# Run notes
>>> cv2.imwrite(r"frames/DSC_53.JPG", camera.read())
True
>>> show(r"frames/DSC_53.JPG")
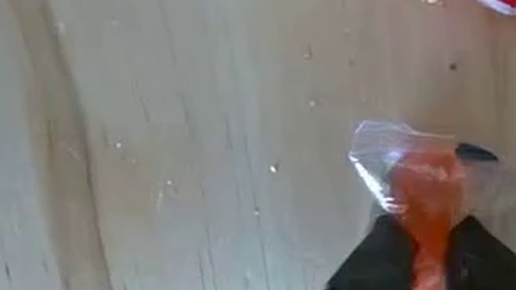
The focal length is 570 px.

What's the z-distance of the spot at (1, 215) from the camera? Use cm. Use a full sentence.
In this image, the depth of the spot at (1, 215) is roughly 11.7 centimeters.
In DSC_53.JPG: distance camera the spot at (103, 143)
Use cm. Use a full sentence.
The spot at (103, 143) lies at roughly 11.1 centimeters from the camera.
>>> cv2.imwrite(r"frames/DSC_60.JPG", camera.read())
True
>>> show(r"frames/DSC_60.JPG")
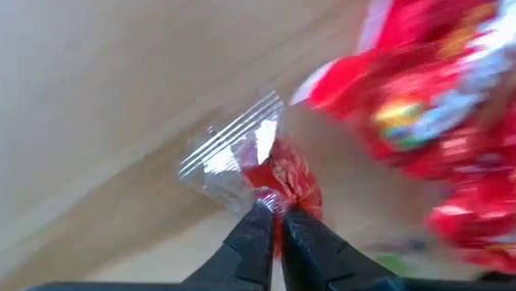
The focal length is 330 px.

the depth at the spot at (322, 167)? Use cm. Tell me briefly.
The spot at (322, 167) is at a depth of 11.5 centimeters.
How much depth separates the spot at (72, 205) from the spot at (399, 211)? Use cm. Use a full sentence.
From the camera, the spot at (399, 211) is more distant than the spot at (72, 205) by 3.5 centimeters.
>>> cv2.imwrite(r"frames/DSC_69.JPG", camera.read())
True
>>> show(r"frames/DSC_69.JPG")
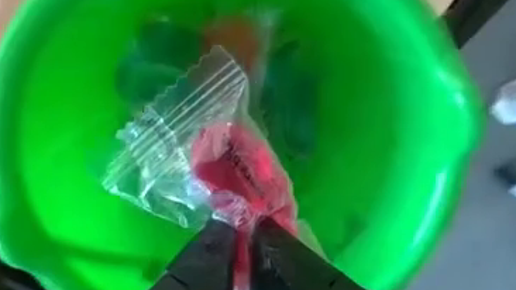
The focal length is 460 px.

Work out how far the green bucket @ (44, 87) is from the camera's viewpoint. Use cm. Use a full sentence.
The camera's distance to the green bucket @ (44, 87) comes out to 16.8 centimeters.
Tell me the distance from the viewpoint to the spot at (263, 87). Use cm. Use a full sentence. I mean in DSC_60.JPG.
Relative to the camera, the spot at (263, 87) sits at a depth of 10.2 centimeters.
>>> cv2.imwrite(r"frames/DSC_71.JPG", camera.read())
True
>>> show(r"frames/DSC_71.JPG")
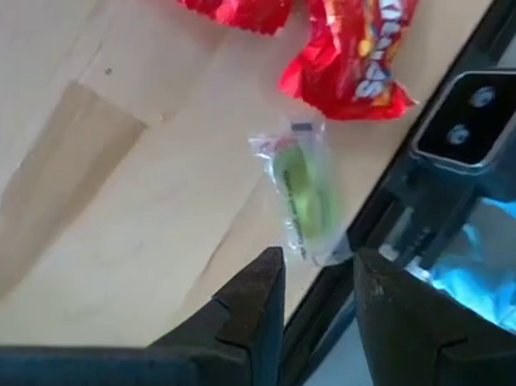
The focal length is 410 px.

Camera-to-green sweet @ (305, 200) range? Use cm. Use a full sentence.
The distance from the camera to the green sweet @ (305, 200) is 18.5 centimeters.
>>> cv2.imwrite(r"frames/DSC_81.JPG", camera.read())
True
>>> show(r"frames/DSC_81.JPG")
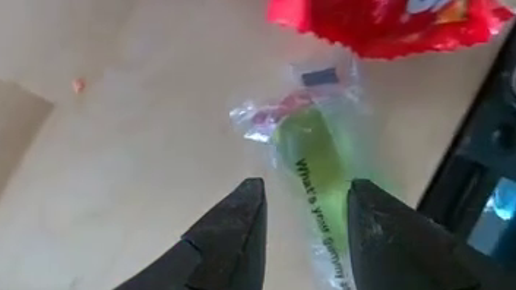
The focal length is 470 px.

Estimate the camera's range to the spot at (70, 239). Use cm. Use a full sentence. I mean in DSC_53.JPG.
The camera's distance to the spot at (70, 239) comes out to 11.5 centimeters.
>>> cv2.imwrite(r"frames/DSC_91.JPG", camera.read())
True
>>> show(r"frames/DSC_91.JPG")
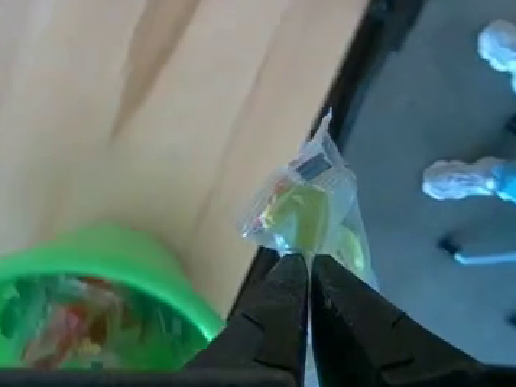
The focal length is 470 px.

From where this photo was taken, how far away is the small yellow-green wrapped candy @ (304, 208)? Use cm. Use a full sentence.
The z-distance from the camera to the small yellow-green wrapped candy @ (304, 208) is 11.8 centimeters.
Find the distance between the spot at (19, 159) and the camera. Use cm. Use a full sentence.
The camera is separated from the spot at (19, 159) by 30.5 centimeters.
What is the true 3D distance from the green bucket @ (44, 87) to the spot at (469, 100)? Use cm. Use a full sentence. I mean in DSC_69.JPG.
The vector from the green bucket @ (44, 87) to the spot at (469, 100) has a length of 15.0 centimeters.
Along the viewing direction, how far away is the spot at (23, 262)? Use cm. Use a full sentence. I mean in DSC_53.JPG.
The spot at (23, 262) has a depth from the camera of 11.8 centimeters.
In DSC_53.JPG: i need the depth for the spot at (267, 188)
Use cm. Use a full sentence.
The spot at (267, 188) lies at roughly 10.6 centimeters from the camera.
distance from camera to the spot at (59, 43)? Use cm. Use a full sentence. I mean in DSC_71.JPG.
Measured from the camera, the spot at (59, 43) is 15.1 centimeters away.
